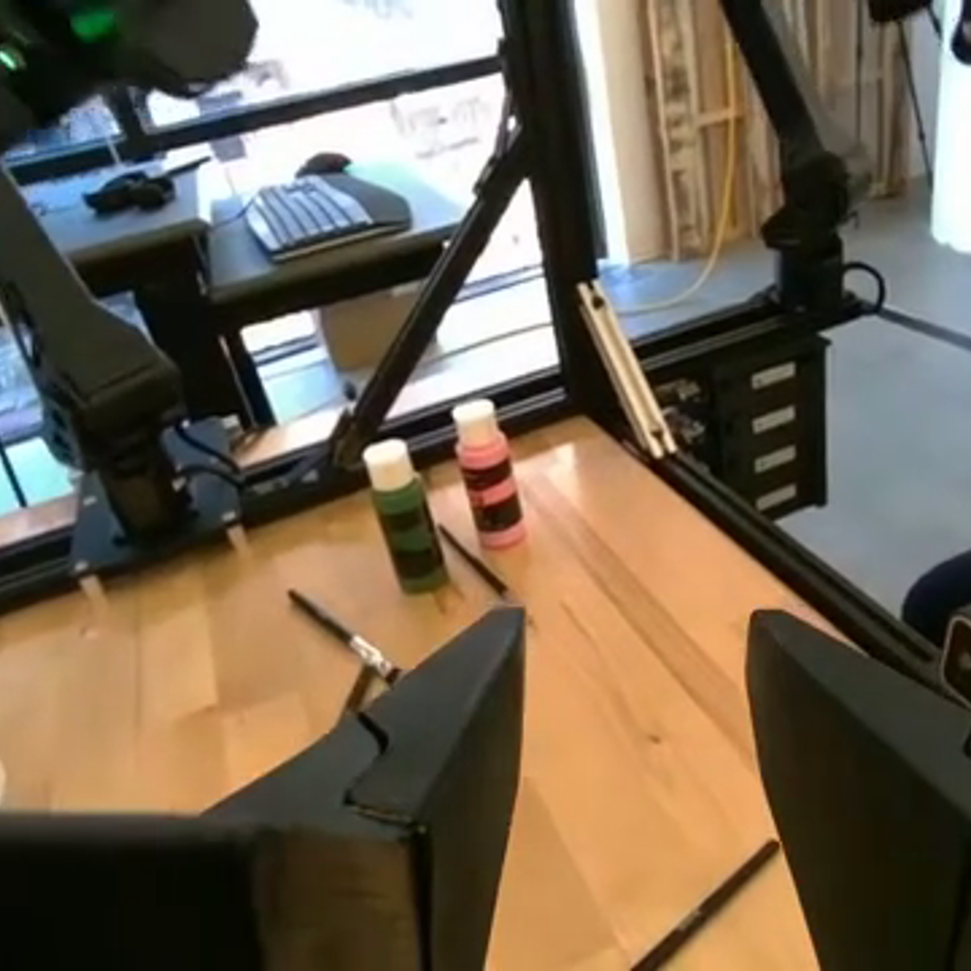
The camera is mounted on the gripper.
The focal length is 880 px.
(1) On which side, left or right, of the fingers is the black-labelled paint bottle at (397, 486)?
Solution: left
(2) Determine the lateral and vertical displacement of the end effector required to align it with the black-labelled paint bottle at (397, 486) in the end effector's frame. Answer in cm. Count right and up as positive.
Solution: (-10.7, -12.3)
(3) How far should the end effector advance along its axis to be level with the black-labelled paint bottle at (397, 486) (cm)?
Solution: 40.8
